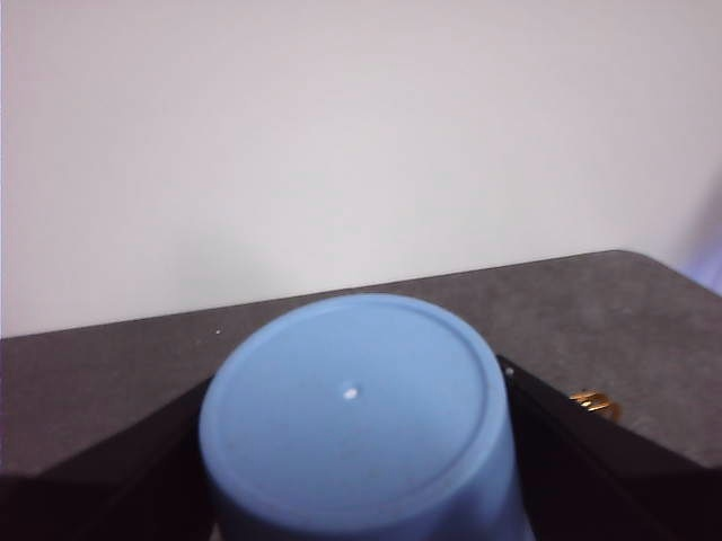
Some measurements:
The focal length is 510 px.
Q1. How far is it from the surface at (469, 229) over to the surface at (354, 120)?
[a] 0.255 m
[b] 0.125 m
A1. a

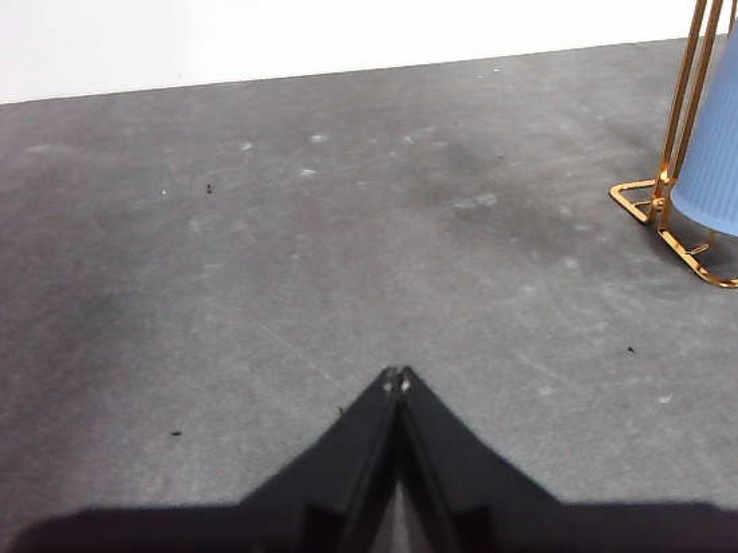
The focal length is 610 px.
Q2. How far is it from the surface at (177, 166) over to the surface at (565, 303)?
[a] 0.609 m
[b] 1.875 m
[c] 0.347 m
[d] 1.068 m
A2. c

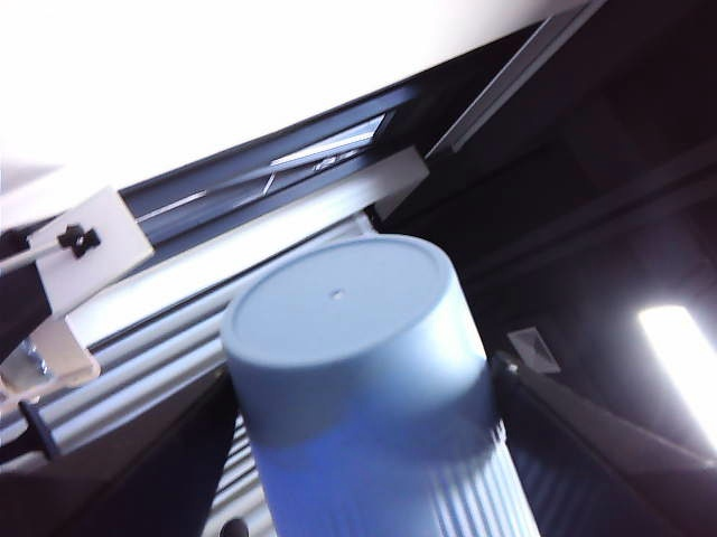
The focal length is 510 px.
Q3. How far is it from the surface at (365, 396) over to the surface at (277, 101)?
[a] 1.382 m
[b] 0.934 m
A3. a

